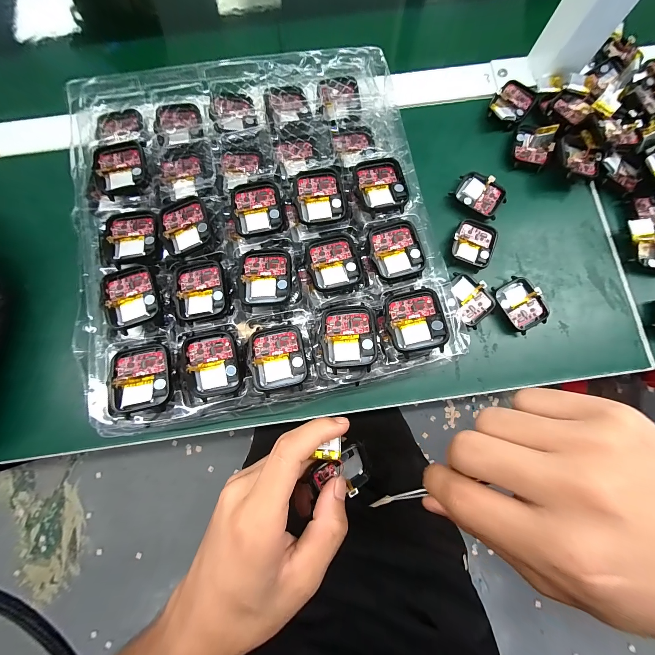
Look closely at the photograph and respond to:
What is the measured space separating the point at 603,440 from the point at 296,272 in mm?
192

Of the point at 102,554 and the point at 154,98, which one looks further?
the point at 102,554

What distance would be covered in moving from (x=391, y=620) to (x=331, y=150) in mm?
459

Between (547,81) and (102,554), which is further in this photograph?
(102,554)

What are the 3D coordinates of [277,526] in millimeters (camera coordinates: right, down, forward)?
(-27, 106, 148)

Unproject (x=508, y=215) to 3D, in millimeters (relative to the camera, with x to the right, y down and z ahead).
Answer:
(173, -107, 266)

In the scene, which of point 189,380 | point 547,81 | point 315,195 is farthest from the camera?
point 547,81

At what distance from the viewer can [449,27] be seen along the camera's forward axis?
1.864 ft

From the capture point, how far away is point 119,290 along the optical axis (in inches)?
7.92

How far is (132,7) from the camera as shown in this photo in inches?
28.98

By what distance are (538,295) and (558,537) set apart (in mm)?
205

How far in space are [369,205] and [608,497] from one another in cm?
20.2

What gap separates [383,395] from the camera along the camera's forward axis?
248 mm

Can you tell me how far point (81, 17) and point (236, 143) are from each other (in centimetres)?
97.7

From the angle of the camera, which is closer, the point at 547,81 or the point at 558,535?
the point at 558,535

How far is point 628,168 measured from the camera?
0.890ft

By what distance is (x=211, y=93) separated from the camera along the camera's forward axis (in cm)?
24.1

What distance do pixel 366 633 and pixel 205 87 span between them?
53.7 cm

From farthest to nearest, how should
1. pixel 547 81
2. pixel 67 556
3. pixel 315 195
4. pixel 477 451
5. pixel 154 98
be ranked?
pixel 67 556 → pixel 547 81 → pixel 154 98 → pixel 315 195 → pixel 477 451

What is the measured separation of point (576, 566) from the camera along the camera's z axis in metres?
0.097

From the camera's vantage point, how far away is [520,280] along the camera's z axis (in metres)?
0.253

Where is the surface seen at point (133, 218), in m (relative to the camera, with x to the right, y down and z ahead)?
(-0.153, -0.086, 0.220)

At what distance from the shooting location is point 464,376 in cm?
24.8
